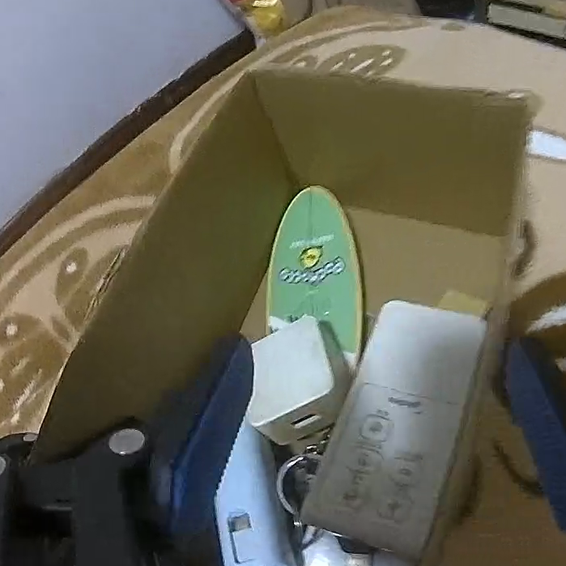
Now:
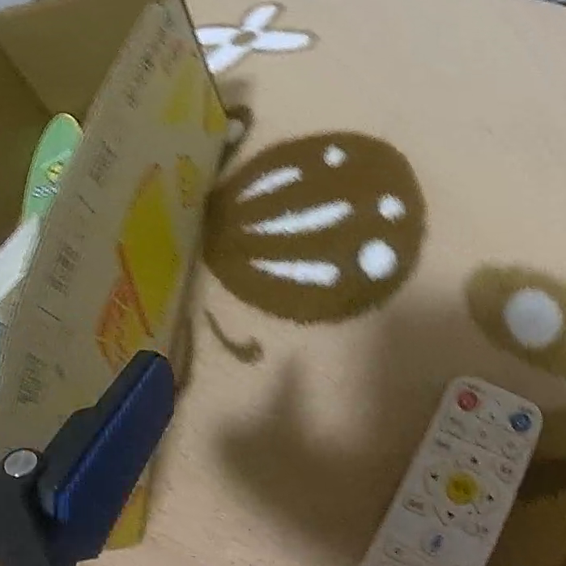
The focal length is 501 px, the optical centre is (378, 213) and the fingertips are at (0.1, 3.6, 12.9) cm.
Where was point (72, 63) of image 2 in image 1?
[346, 143]
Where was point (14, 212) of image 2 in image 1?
[251, 290]
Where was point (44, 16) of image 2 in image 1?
[323, 89]
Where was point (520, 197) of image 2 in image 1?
out of view
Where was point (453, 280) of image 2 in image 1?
out of view
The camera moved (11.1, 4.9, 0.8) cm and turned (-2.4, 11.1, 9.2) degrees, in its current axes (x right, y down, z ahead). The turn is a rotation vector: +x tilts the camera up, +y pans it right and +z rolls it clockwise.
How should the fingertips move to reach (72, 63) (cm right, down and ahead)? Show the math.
In image 1: (346, 143)
Lens distortion: too large to triangulate
Depth ~ 24.6 cm
Right of the camera ~ -18.1 cm
Down from the camera ~ -8.9 cm
Offset = (right, down, depth) - fingertips = (-18.1, -8.9, 24.6) - (0.1, 3.6, 12.9) = (-18.2, -12.5, 11.7) cm
Between the fingers? no
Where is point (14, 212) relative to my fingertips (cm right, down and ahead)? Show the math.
In image 1: (251, 290)
Lens distortion: too large to triangulate
Depth ~ 25.1 cm
Right of the camera ~ -22.7 cm
Down from the camera ~ -0.1 cm
Offset = (right, down, depth) - fingertips = (-22.7, -0.1, 25.1) - (0.1, 3.6, 12.9) = (-22.8, -3.7, 12.2) cm
Between the fingers? no
